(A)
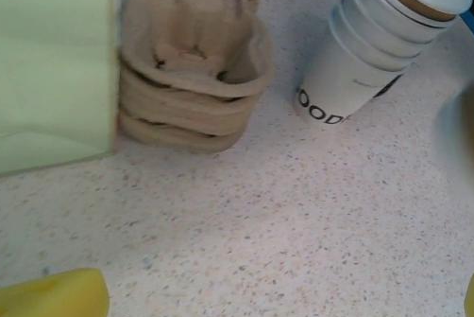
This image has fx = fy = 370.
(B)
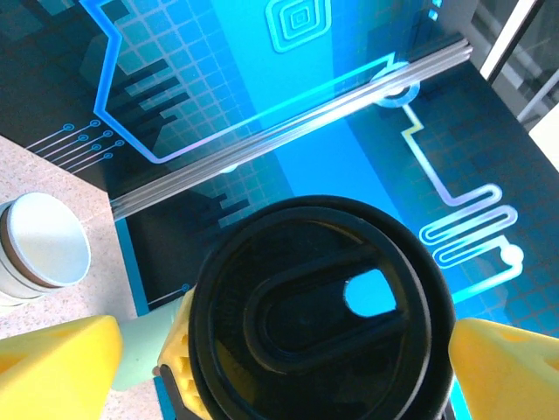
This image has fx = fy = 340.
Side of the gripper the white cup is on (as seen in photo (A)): right
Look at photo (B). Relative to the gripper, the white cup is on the left.
